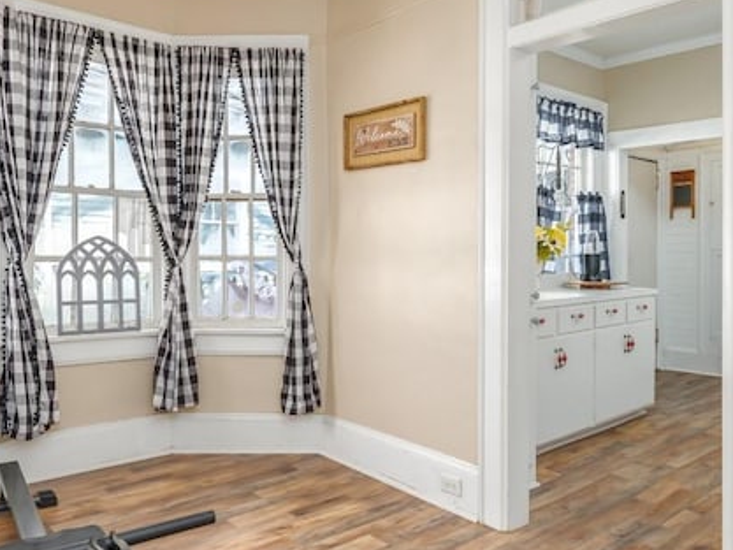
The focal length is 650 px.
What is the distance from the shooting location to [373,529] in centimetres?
295

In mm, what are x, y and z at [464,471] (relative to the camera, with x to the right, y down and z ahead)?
(470, 938, 3097)

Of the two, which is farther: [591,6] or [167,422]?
[167,422]

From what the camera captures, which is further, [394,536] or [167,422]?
[167,422]

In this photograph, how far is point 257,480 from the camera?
3556 mm

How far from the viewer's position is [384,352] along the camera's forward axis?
362 centimetres

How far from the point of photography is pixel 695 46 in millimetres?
5491

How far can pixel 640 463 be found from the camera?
386 centimetres

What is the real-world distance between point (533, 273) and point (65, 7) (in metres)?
2.91

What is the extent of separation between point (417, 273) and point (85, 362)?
78.0 inches

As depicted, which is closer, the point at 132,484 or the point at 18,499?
the point at 18,499

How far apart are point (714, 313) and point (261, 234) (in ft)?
15.4

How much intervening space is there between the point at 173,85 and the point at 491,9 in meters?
1.99

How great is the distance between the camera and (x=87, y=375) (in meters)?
3.75

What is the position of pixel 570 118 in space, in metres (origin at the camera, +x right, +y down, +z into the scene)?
(1.70, -1.31, 5.38)

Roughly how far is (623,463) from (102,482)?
298 cm

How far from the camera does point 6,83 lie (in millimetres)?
3348

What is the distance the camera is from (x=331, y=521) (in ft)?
9.99

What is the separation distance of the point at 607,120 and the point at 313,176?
3.27 m

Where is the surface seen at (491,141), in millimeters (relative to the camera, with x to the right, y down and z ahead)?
(571, -611, 2951)

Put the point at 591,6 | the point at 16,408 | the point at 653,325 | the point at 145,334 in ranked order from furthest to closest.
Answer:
the point at 653,325, the point at 145,334, the point at 16,408, the point at 591,6

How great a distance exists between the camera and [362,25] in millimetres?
3690

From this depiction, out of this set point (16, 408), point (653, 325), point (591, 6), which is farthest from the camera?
point (653, 325)
